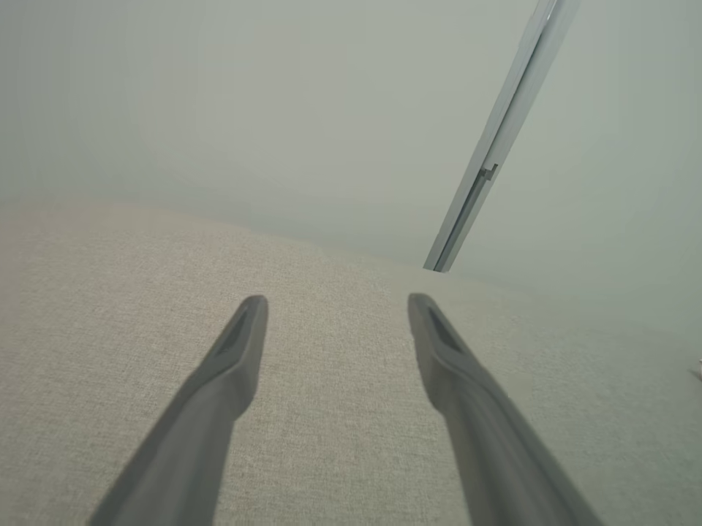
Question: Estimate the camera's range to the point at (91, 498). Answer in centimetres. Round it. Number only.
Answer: 15

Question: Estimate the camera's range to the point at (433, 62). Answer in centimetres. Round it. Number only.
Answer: 64

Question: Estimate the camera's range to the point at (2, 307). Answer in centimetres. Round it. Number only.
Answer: 23

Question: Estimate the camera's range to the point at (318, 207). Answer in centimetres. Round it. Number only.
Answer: 73

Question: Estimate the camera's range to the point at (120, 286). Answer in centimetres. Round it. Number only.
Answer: 27

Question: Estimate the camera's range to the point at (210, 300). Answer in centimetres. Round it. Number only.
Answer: 29

